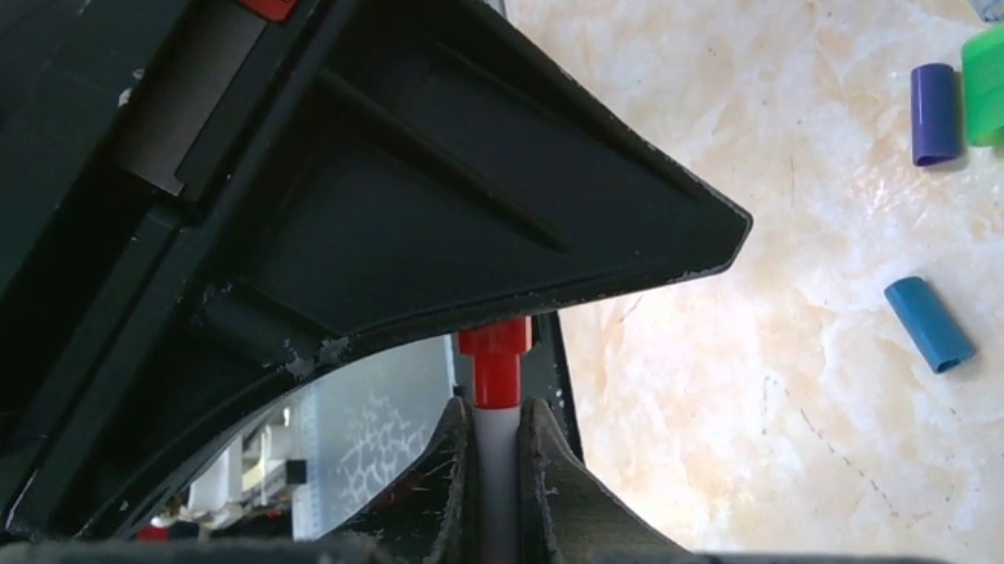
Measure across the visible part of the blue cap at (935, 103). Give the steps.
True span ≈ 3.1 cm
Edge pixels: (934, 64), (938, 162)
Span in pixels = √((938 − 934)² + (162 − 64)²) = 98 px
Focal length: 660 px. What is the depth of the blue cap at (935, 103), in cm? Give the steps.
Distance from the camera = focal length × true span / span in pixels = 660 × 3.1 / 98 = 20.9 cm
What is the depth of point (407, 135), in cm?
10.2
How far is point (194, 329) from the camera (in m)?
0.097
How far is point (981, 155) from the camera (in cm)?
20.1
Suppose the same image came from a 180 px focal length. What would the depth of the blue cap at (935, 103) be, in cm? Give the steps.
Distance from the camera = focal length × true span / span in pixels = 180 × 3.1 / 98 = 5.7 cm
